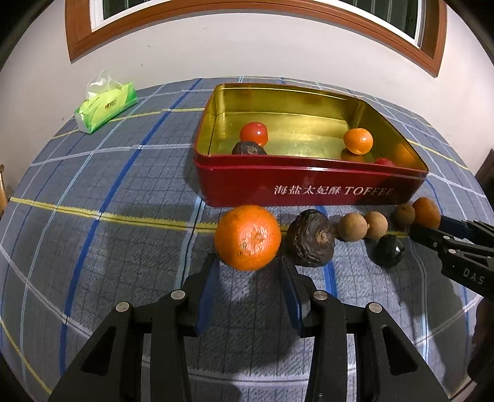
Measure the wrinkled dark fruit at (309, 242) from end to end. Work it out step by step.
Real span ≈ 3.8 cm
Edges: (302, 211), (316, 267)
Span in the image = sqrt((316 - 302)^2 + (267 - 211)^2) = 58 px
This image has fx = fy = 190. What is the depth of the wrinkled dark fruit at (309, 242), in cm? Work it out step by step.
Depth = focal length * real span / span in the image = 190 * 3.8 / 58 = 12.4 cm
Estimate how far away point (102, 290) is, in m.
0.106
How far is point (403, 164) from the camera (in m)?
0.172
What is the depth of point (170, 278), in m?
0.119
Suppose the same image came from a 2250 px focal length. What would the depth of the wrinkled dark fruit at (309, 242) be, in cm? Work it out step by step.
Depth = focal length * real span / span in the image = 2250 * 3.8 / 58 = 147.4 cm
